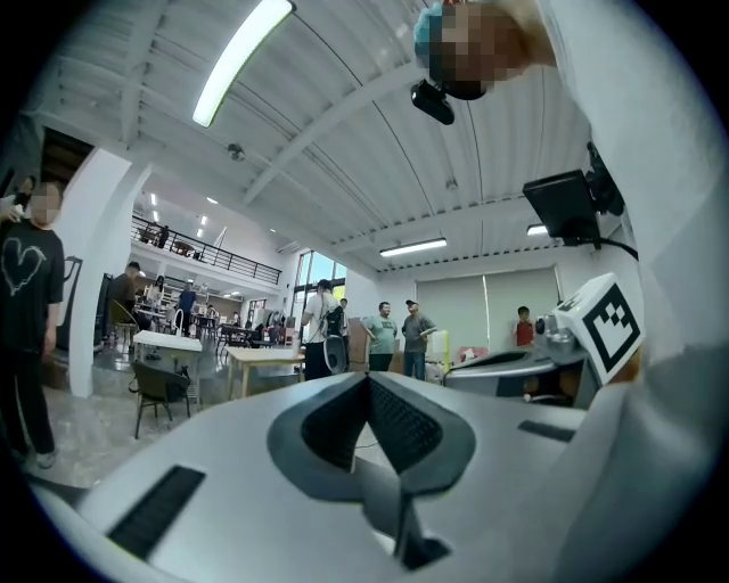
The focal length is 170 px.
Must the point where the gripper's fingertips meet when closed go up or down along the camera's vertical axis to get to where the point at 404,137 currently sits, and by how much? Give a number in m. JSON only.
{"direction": "up", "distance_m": 1.467}

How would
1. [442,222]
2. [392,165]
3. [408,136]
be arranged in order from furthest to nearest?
[442,222], [392,165], [408,136]

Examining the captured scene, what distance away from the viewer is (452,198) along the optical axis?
1.95m

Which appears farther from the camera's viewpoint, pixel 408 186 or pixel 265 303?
pixel 265 303

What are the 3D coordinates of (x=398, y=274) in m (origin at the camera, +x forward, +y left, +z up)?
(4.462, -0.873, 0.419)

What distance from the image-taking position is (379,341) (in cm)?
267.3

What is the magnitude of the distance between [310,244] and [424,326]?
239.9 centimetres

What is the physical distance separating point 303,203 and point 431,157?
173.2 centimetres

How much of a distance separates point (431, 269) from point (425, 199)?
7.426ft

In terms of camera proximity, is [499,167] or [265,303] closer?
[499,167]

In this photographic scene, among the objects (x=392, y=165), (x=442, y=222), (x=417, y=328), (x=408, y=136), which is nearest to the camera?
(x=408, y=136)

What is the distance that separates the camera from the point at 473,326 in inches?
134.28

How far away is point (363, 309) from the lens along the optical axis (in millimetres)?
4765

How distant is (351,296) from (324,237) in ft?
7.48

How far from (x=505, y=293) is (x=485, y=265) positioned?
74.8 cm

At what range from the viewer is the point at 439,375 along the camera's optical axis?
324.5 centimetres

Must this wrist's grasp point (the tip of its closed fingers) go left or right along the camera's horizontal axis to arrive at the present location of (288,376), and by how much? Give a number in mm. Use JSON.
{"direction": "left", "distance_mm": 1207}

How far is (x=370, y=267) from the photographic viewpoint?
4495 millimetres

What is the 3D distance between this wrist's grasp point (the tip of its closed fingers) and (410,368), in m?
2.85

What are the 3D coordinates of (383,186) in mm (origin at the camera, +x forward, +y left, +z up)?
(1874, -220, 1260)

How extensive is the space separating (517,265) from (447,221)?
90.97 inches

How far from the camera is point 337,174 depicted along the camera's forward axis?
1.73 m

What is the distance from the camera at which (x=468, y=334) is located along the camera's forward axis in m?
3.42

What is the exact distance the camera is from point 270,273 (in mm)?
4767

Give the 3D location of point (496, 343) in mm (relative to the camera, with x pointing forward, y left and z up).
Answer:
(3076, -2801, -1125)

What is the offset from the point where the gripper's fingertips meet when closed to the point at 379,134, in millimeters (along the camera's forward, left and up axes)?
(1132, -128, 1473)

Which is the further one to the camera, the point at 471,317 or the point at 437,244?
the point at 471,317
